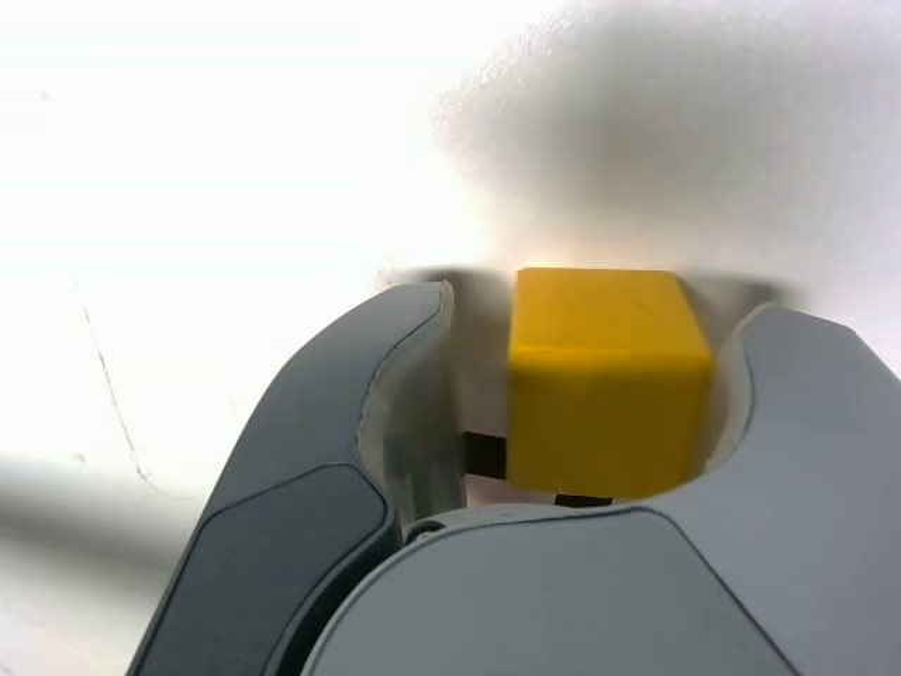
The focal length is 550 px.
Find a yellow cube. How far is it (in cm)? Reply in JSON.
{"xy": [606, 373], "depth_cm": 10.4}
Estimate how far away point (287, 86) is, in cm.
12.9
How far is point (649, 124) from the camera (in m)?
0.121
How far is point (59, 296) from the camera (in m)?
0.173
